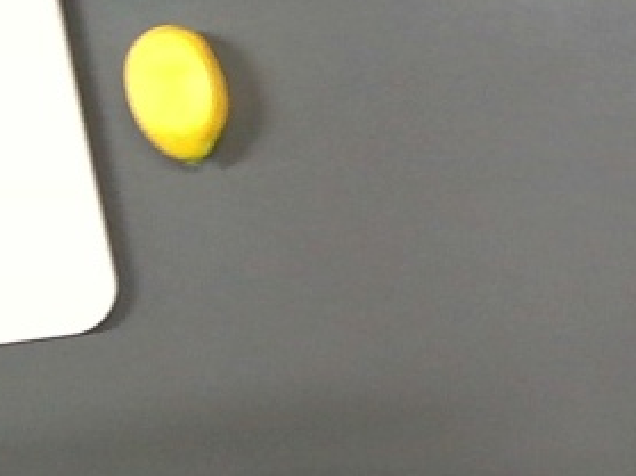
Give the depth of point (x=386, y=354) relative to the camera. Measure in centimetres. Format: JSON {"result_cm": 60.9}
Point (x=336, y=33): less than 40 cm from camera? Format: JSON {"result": false}
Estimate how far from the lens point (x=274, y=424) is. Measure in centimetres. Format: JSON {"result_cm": 63.0}
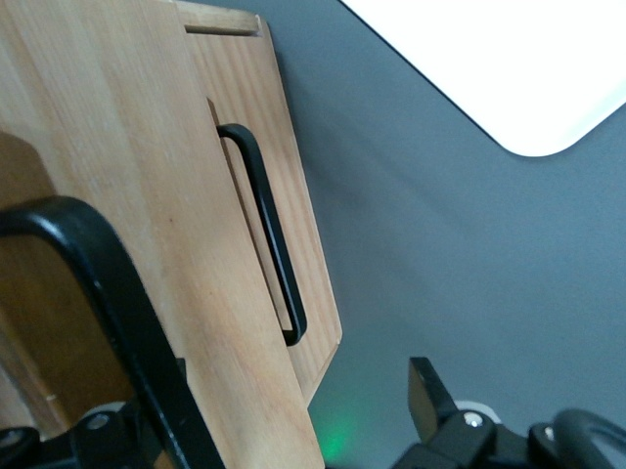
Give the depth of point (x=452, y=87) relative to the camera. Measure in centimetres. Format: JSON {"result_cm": 28.8}
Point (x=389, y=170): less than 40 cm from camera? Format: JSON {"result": true}
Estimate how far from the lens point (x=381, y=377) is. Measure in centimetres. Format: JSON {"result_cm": 44.5}
